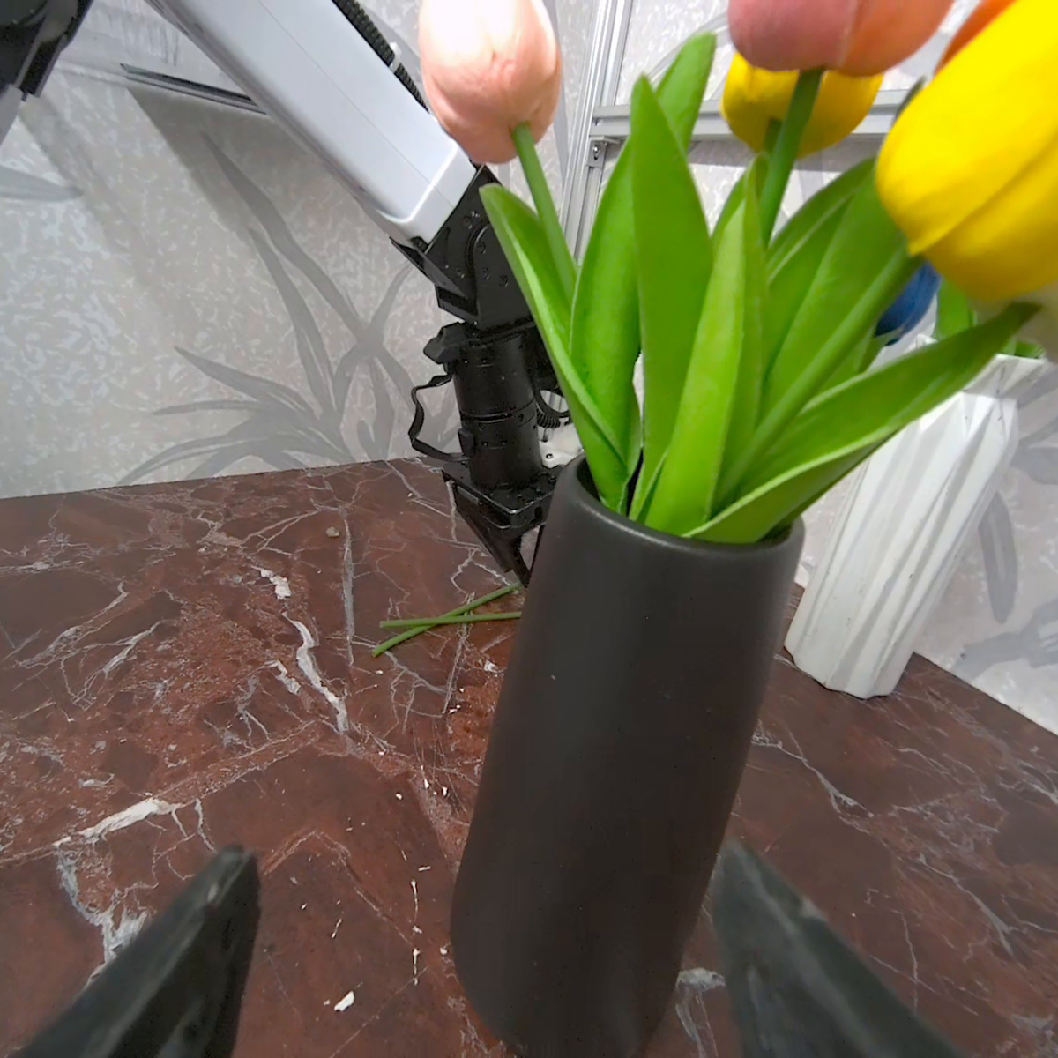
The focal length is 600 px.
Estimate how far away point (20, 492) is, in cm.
63.2
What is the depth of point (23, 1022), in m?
0.225
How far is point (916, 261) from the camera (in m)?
0.114
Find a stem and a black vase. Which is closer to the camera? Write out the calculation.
Stem: pixel (521, 134), depth ≈ 17.9 cm
Black vase: pixel (651, 629), depth ≈ 15.3 cm
Depths: 15.3 < 17.9
Closer to the camera: black vase
